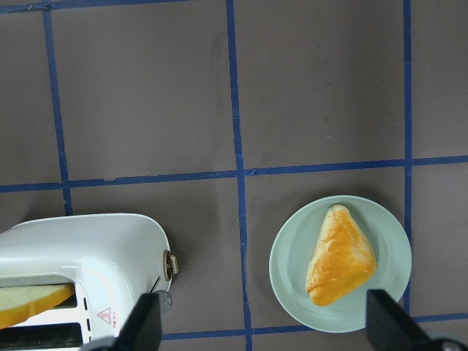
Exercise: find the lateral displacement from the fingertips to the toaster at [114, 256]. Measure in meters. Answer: Around 0.135 meters to the left.
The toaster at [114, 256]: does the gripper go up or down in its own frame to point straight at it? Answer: It's down in the gripper's frame.
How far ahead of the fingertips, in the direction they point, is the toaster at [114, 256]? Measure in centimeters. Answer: Around 17.9 centimeters to go.
